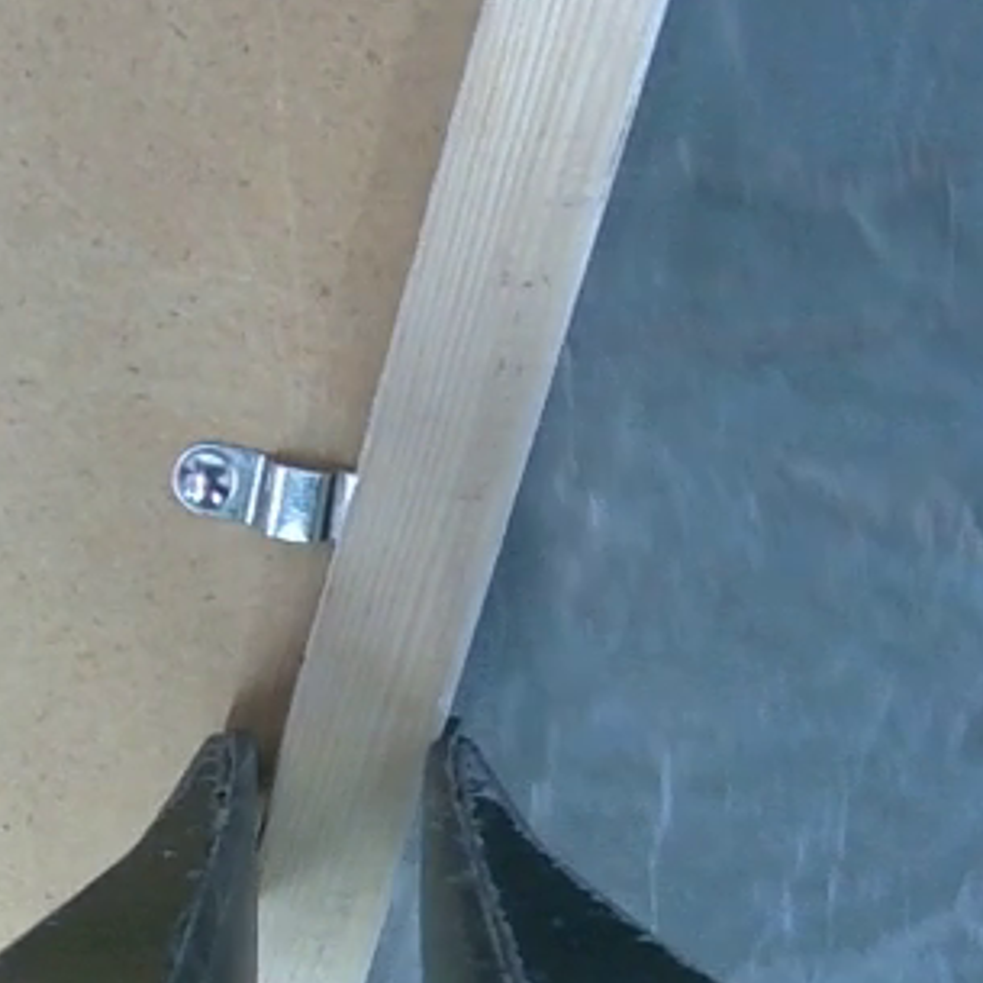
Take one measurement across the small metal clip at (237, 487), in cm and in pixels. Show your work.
Real span ≈ 1.9 cm
Opposite edges: (172, 473), (348, 513)
Span in pixels = √((348 − 172)² + (513 − 473)²) = 180 px
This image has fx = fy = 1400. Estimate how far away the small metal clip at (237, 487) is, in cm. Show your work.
Distance from the camera = focal length × real span / span in pixels = 1400 × 1.9 / 180 = 14.8 cm
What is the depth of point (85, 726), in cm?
16.0
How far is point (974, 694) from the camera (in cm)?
16.2
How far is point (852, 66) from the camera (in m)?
0.141
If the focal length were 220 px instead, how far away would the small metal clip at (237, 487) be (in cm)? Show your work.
Distance from the camera = focal length × real span / span in pixels = 220 × 1.9 / 180 = 2.3 cm
